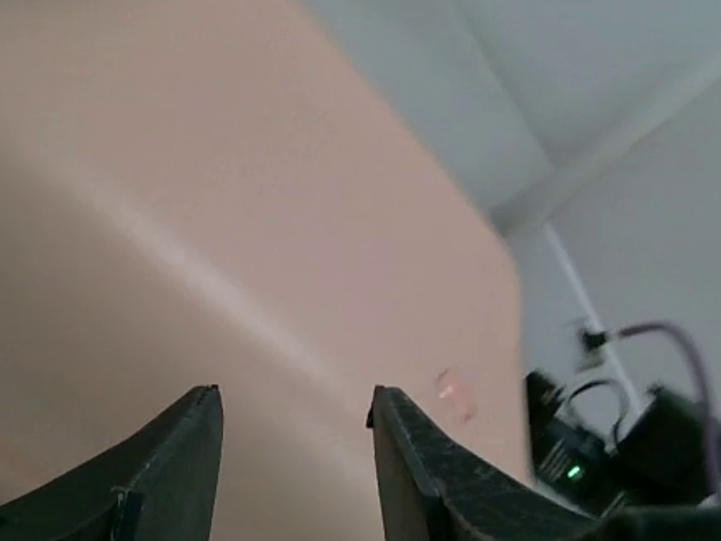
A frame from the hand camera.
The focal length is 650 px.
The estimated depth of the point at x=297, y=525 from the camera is 264 millimetres.
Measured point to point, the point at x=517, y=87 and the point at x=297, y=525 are 765 millimetres apart.
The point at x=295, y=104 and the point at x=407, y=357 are 162 millimetres apart.
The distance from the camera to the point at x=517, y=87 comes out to 903 millimetres.
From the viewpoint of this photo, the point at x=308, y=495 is 260 millimetres away.
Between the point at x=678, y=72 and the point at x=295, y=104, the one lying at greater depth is the point at x=678, y=72.
